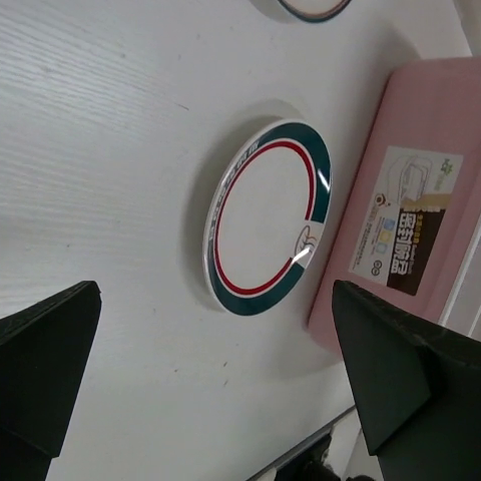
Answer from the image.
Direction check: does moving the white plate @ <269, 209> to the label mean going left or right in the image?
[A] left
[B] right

[B]

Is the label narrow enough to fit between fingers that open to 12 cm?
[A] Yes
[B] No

[A]

